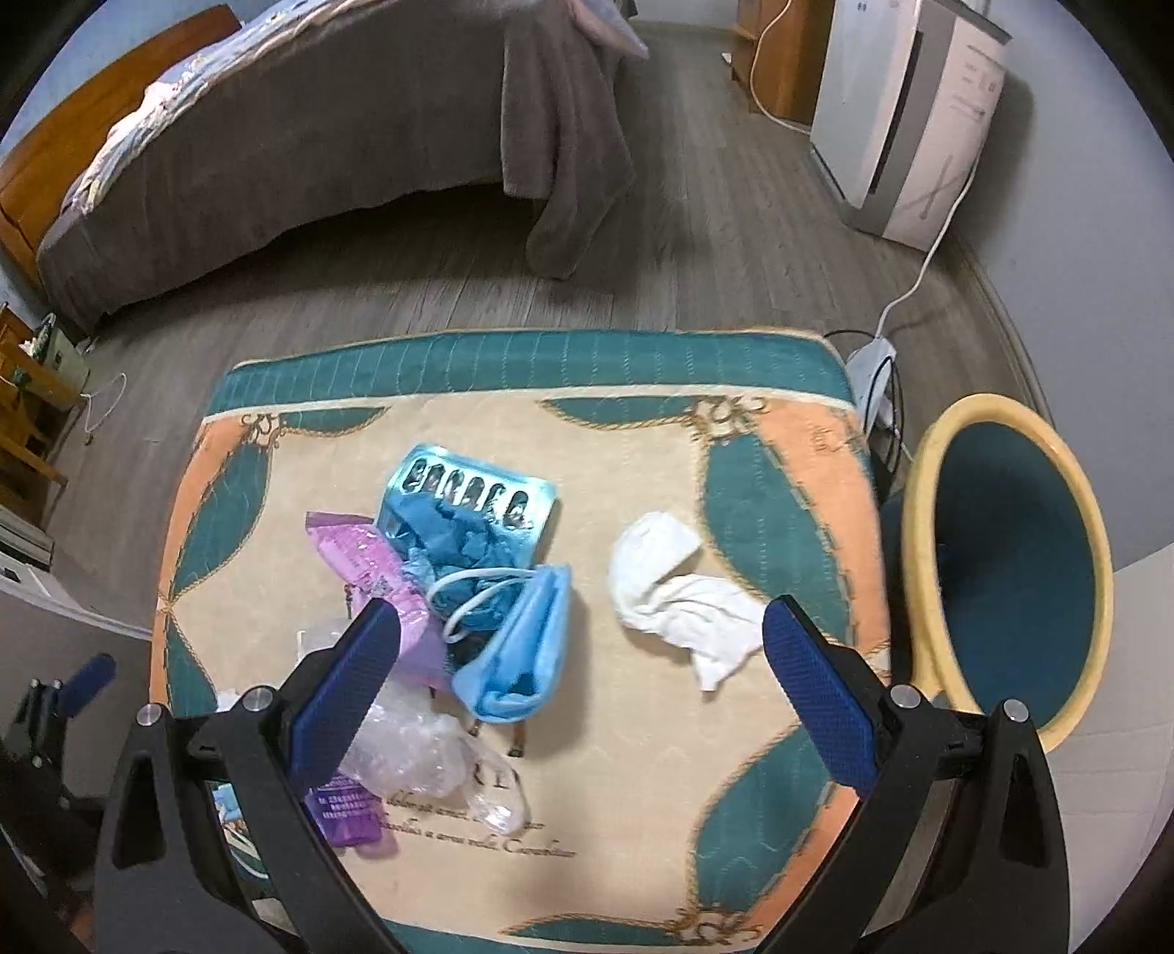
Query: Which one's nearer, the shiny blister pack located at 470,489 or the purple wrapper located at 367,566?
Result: The purple wrapper.
